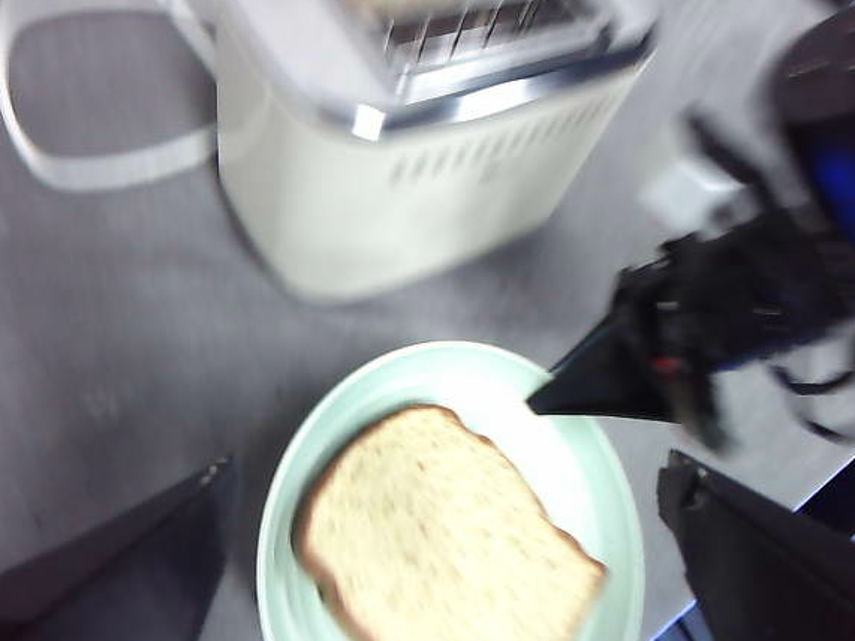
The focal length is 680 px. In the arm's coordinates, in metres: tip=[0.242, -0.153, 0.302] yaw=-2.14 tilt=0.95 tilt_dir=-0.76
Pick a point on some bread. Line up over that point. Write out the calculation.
Bread: pixel (436, 557)
Where the gripper would land: (347, 633)
Gap right in the picture ~ 0.035 m
Gap up in the picture ~ 0.031 m
Picture right, in the arm's axes = (cos(yaw), sin(yaw)) = (cos(-2.14), sin(-2.14)) = (-0.539, -0.842)
Picture up, in the arm's axes = (-sin(yaw), cos(yaw)) = (0.842, -0.539)
Move = gap right * picture right + gap up * picture up = 0.035 * (-0.539, -0.842) + 0.031 * (0.842, -0.539) = (0.007, -0.046) m
Goal = tip + move = (0.242, -0.153) + (0.007, -0.046) = (0.249, -0.199) m
Length of the move = sqrt(0.007**2 + (-0.046)**2) = 0.047 m
Already lined up (within 0.02 m)? 0.047 >= 0.02, so no
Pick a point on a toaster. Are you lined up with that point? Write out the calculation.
Toaster: pixel (403, 134)
Where the gripper would land: (347, 633)
Gap right in the picture ~ 0.003 m
Gap up in the picture ~ 0.220 m
Picture right, in the arm's axes = (cos(yaw), sin(yaw)) = (cos(-2.14), sin(-2.14)) = (-0.539, -0.842)
Picture up, in the arm's axes = (-sin(yaw), cos(yaw)) = (0.842, -0.539)
Move = gap right * picture right + gap up * picture up = 0.003 * (-0.539, -0.842) + 0.220 * (0.842, -0.539) = (0.184, -0.121) m
Goal = tip + move = (0.242, -0.153) + (0.184, -0.121) = (0.426, -0.274) m
Length of the move = sqrt(0.184**2 + (-0.121)**2) = 0.220 m
Lined up (within 0.02 m)? 0.220 >= 0.02, so no
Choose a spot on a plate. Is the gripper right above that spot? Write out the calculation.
Plate: pixel (563, 456)
Where the gripper would land: (347, 633)
Gap right in the picture ~ 0.120 m
Gap up in the picture ~ 0.104 m
Picture right, in the arm's axes = (cos(yaw), sin(yaw)) = (cos(-2.14), sin(-2.14)) = (-0.539, -0.842)
Picture up, in the arm's axes = (-sin(yaw), cos(yaw)) = (0.842, -0.539)
Move = gap right * picture right + gap up * picture up = 0.120 * (-0.539, -0.842) + 0.104 * (0.842, -0.539) = (0.023, -0.157) m
Goal = tip + move = (0.242, -0.153) + (0.023, -0.157) = (0.265, -0.310) m
Length of the move = sqrt(0.023**2 + (-0.157)**2) = 0.159 m
Lined up (within 0.02 m)? 0.159 >= 0.02, so no
